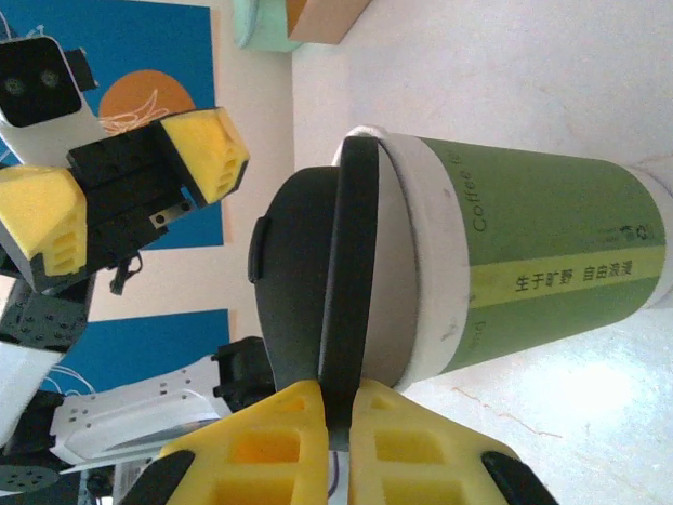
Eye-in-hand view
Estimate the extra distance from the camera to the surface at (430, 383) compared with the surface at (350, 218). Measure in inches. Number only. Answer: 9.4
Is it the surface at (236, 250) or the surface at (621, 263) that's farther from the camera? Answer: surface at (236, 250)
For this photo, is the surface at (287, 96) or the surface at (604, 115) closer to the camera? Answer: surface at (604, 115)
